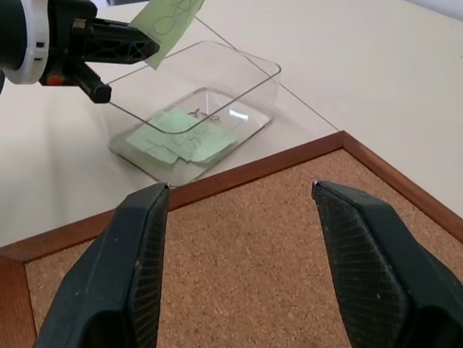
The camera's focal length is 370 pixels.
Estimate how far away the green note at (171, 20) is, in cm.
29.0
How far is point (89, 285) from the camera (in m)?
0.062
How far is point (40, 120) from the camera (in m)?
0.360
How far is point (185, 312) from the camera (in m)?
0.204
